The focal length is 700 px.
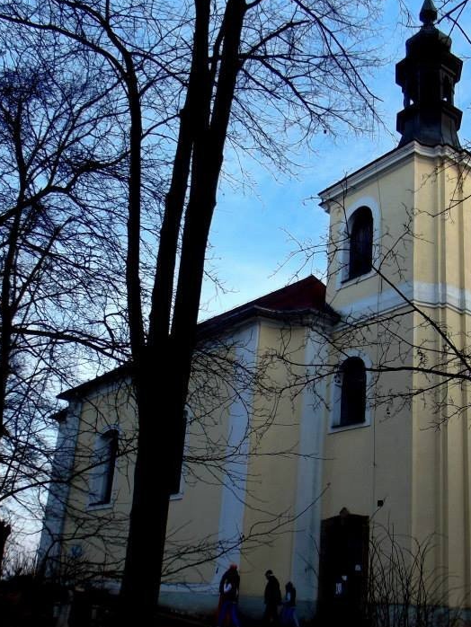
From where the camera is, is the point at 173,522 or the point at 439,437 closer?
the point at 439,437

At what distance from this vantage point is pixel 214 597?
615 inches

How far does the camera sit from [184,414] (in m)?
6.36

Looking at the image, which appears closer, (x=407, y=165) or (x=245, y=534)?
(x=245, y=534)

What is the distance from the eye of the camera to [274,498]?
1676cm

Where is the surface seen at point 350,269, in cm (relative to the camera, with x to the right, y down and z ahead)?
(315, -122, 1931)

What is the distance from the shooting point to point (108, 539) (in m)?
7.14

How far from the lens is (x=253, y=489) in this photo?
16521 mm

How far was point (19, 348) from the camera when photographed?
8.20 m

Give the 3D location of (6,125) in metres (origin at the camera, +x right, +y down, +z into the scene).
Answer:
(-2.63, -2.16, 8.41)

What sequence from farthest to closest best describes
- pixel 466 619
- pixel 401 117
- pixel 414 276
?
pixel 401 117 → pixel 414 276 → pixel 466 619

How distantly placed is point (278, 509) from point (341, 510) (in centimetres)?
154

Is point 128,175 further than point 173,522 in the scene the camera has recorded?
No

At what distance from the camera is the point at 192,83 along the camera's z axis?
7.15 meters

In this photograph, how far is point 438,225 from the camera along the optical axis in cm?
1806

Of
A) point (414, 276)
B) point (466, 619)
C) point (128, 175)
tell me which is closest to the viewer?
point (128, 175)

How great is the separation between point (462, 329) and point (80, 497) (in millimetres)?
13865

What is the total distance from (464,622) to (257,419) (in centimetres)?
647

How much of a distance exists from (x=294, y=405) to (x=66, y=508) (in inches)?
388

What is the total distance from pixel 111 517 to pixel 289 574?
33.1ft

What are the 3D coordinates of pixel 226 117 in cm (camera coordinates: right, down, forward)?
(-8, -195, 716)

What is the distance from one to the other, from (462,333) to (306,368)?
417 centimetres

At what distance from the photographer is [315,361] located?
1793 centimetres
